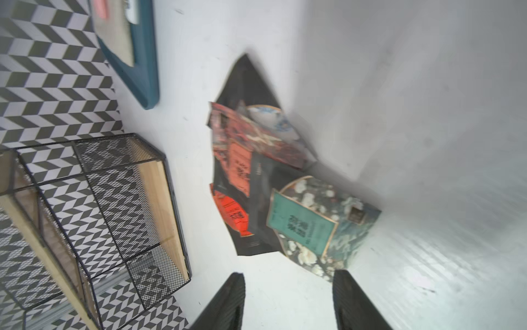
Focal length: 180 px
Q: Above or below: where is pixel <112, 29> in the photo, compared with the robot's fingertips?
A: Above.
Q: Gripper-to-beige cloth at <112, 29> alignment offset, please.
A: Left: 22.4cm, up: 13.8cm.
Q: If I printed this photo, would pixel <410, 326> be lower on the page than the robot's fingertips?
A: Yes.
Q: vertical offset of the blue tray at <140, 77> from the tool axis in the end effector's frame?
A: Up: 8.3cm.
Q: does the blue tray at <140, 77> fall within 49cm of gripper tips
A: Yes.
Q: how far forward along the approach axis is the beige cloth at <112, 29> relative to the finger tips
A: About 24.4cm.
